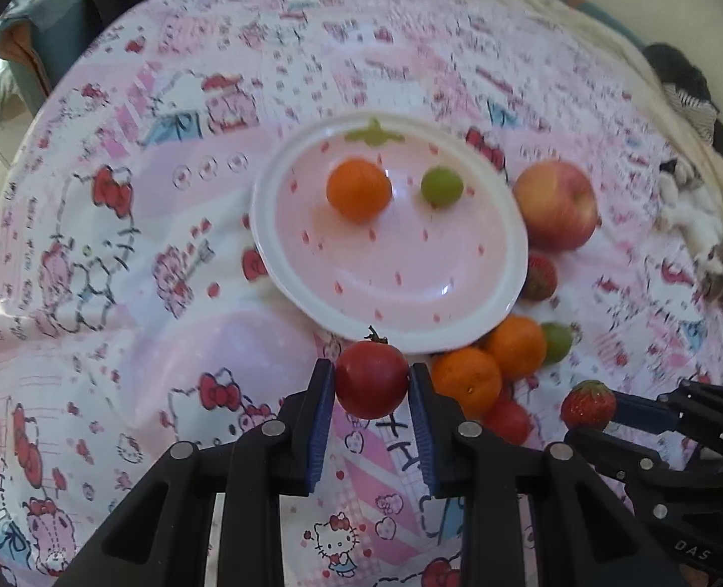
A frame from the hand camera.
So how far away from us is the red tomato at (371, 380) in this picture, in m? Approximately 0.113 meters.
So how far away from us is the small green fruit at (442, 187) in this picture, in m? Approximately 0.217 meters.
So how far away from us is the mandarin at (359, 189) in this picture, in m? Approximately 0.185 meters.
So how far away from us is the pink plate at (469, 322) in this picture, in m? Approximately 0.183 meters.
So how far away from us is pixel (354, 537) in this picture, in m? Approximately 0.123 meters.
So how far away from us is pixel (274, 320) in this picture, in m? Approximately 0.169 meters.
